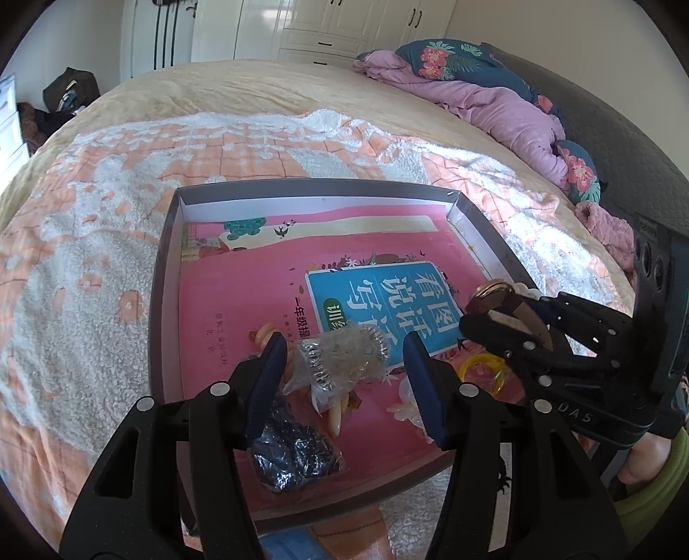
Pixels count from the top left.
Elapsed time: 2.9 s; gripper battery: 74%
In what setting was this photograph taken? On a bed in a bedroom.
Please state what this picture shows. The picture shows a black gripper reaching over a shallow, dark-rimmed box that contains a pink printed book and several small items.
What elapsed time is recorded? The recorded elapsed time is 2.9 s.
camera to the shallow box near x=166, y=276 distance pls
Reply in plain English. I'd say 14.1 cm.
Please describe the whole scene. A shallow box with a dark rim rests on a fluffy orange and white blanket, holding a pink printed book and various small items, some in clear plastic. Black gripper fingers extend over it from the bottom of the view, and another black device is held by a hand at the right. Pink and floral bedding lies in the background, with white cabinets beyond it.
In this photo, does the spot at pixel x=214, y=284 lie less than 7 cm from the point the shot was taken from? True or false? false
